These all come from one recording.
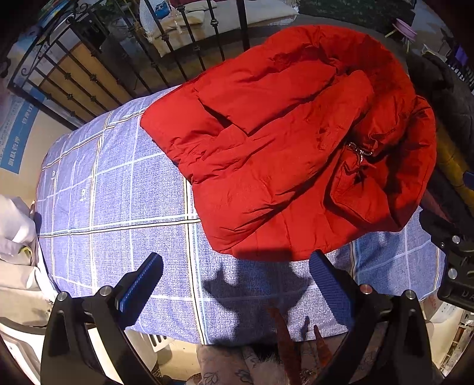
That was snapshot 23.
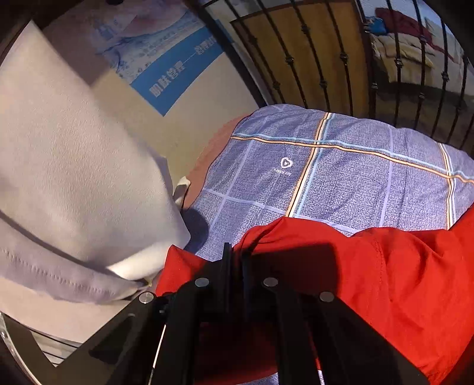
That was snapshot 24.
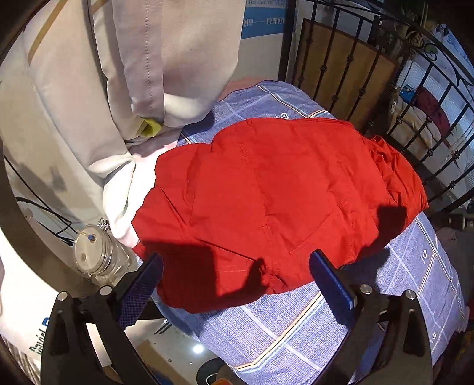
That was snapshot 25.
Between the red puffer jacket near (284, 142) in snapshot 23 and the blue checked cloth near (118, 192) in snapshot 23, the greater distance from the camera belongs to the blue checked cloth.
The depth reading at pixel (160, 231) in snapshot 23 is 16.7 inches.
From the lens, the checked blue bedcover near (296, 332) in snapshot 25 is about 9.6 inches away.
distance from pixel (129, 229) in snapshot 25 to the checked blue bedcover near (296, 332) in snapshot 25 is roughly 14.7 inches
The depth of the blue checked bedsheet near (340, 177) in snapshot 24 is 12.1 inches.
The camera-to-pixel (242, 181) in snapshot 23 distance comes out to 12.3 inches.
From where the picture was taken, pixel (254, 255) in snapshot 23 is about 13.8 inches away.
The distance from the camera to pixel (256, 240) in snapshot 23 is 13.6 inches.
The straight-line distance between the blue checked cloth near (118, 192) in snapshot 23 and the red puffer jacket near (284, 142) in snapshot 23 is 19.0 inches.
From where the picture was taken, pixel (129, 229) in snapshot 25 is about 12.7 inches away.
